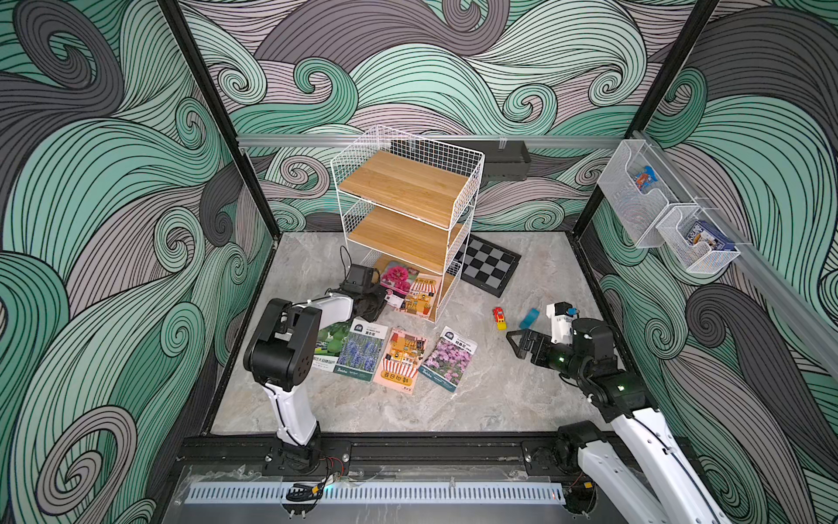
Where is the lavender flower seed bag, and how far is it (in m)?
(360, 352), 0.925 m
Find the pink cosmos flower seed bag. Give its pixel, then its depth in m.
(448, 361), 0.901 m
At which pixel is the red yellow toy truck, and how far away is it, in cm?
(498, 313), 98.0 cm
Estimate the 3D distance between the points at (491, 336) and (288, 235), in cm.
83.7
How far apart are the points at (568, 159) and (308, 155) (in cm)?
85.1
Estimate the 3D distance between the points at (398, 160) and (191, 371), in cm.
75.8
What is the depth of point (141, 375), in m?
0.658
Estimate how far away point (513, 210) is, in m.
1.216
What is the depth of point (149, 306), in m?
0.679
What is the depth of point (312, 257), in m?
1.169
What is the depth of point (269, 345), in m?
0.512
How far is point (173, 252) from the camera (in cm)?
75.0
